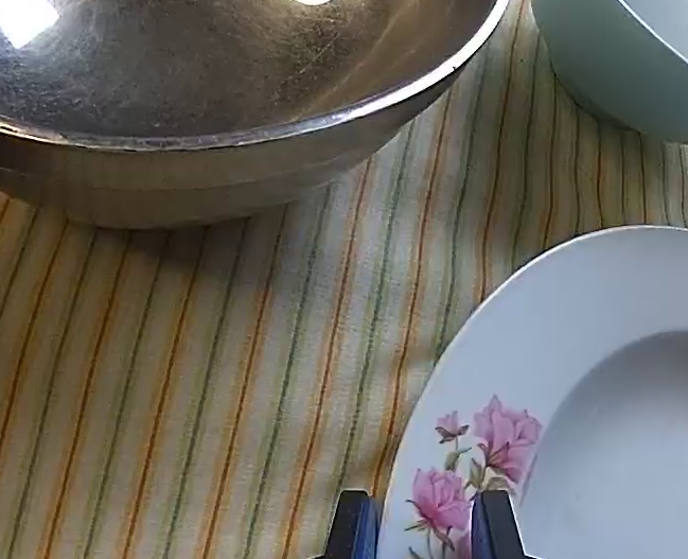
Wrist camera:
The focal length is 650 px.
**Question:** am i right that the striped cloth at column 186, row 401 is further from camera than the point at column 610, row 129
Answer yes or no.
**Answer:** no

**Question:** What's the camera's distance to the point at column 375, row 317? Answer in a sentence.
**Answer:** The picture puts the point at column 375, row 317 at a depth of 16.4 cm.

**Question:** Which is the more faraway one, the point at column 246, row 489 or the point at column 497, row 506? Answer in a sentence.
**Answer:** In terms of distance to the camera, between the point at column 246, row 489 and the point at column 497, row 506 the larger belongs to the point at column 246, row 489.

**Question:** Between the point at column 606, row 492 and the point at column 604, row 106, which is at greater depth? Answer in a sentence.
**Answer:** Measured from the camera, the farther of the point at column 606, row 492 and the point at column 604, row 106 is the point at column 604, row 106.

**Question:** Please report the distance between the lens and the point at column 607, row 314. Answer in a sentence.
**Answer:** Along the camera's viewing axis, the point at column 607, row 314 is 14.6 cm out.

**Question:** The striped cloth at column 186, row 401 and the point at column 375, row 317: distance? Answer in a sentence.
**Answer:** The straight-line distance between the striped cloth at column 186, row 401 and the point at column 375, row 317 is 5.1 cm.

**Question:** Determine the distance from the point at column 607, row 314 to the point at column 606, row 492. Answer in a sentence.
**Answer:** Taking depth into account, the point at column 607, row 314 and the point at column 606, row 492 are 4.5 cm apart.

